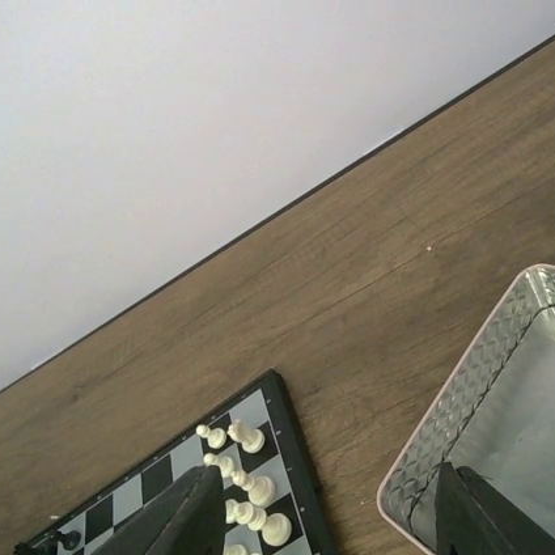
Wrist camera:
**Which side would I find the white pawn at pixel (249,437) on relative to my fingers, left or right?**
Confirmed: left.

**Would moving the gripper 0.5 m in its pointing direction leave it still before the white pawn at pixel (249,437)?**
no

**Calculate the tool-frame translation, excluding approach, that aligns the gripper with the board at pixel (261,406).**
The sideways and vertical offset from the gripper's axis to the board at pixel (261,406) is 0.052 m to the left and 0.164 m down.

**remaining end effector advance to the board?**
The board: 0.260 m.

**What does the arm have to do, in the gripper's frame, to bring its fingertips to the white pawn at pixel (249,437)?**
Move the gripper 0.057 m to the left, 0.169 m down and 0.228 m forward.

